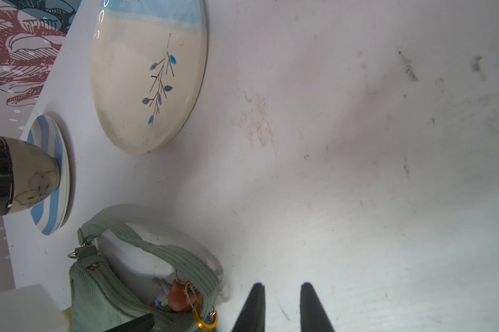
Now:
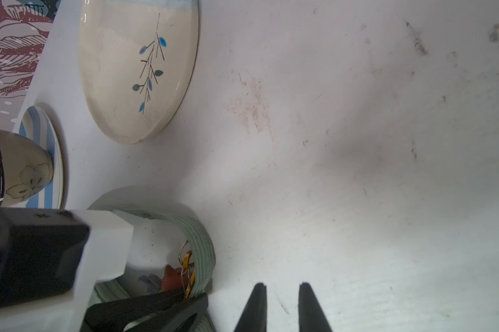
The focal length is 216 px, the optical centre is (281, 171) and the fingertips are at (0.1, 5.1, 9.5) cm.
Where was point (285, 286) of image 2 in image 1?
[286, 293]
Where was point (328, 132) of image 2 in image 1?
[328, 147]
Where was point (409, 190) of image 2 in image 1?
[402, 203]
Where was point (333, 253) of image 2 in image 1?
[332, 261]
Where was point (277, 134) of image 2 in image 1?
[279, 148]
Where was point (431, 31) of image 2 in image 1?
[421, 59]
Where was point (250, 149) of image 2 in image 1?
[254, 162]
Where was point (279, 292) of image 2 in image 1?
[279, 299]
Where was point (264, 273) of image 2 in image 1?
[266, 280]
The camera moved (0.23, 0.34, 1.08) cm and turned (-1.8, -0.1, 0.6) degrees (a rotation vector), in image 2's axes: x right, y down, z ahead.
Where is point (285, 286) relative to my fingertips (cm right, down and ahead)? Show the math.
Same point in image 1: (286, 293)
Lens distortion: small
Without the rotation = (286, 293) rotated by (1.8, 0.1, -0.6) degrees = (288, 284)
Parallax in x = 288 − 285 = 3 px, too small to triangulate
Depth ≈ 17.0 cm
Right of the camera ≈ 0.3 cm
Down from the camera ≈ 8.5 cm
From the fingertips = (right, down, depth) − fingertips = (0.3, 8.5, 17.0) − (0.1, 5.1, 9.5) = (0.2, 3.4, 7.5) cm
Between the fingers? no
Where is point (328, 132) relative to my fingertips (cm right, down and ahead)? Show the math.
Same point in image 1: (328, 147)
Lens distortion: small
Without the rotation = (328, 147) rotated by (1.8, 0.1, -0.6) degrees = (328, 140)
Parallax in y = 140 − 132 = 8 px, too small to triangulate
Depth ≈ 14.7 cm
Right of the camera ≈ 3.2 cm
Down from the camera ≈ -2.5 cm
From the fingertips = (right, down, depth) − fingertips = (3.2, -2.5, 14.7) − (0.1, 5.1, 9.5) = (3.1, -7.6, 5.2) cm
Between the fingers? no
